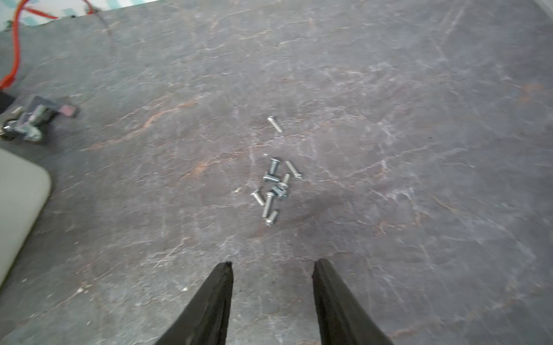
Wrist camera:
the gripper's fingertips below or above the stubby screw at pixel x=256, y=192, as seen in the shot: below
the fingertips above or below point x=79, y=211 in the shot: below
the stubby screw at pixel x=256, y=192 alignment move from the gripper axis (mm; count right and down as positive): (-18, 23)
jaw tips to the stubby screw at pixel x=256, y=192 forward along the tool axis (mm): 105
